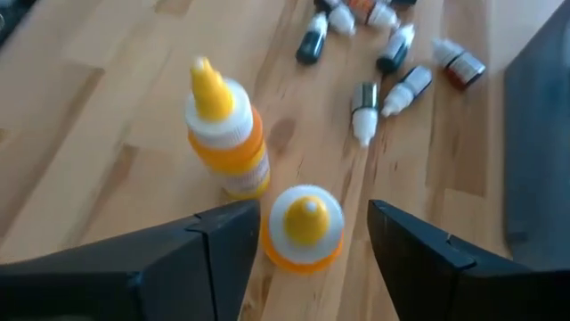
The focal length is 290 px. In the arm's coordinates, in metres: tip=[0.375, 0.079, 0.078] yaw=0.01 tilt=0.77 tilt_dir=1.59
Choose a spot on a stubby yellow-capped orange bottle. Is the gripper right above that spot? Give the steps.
Stubby yellow-capped orange bottle: at (223, 116)
Going straight down, the gripper lands at: (318, 209)
Offset right in the image ~ -0.037 m
Offset up in the image ~ 0.033 m
Image right, in the arm's axes = (cos(yaw), sin(yaw)) = (cos(0.01), sin(0.01)) = (1.000, 0.010)
Image up, in the arm's axes = (-sin(yaw), cos(yaw)) = (-0.010, 1.000)
Move = offset right * image right + offset up * image up = -0.037 * (1.000, 0.010) + 0.033 * (-0.010, 1.000) = (-0.037, 0.033) m
Target = tip + move = (0.375, 0.079) + (-0.037, 0.033) = (0.338, 0.112) m
Length of the move = sqrt((-0.037)**2 + 0.033**2) = 0.050 m
Lined up (within 0.02 m)? 0.050 >= 0.02, so no
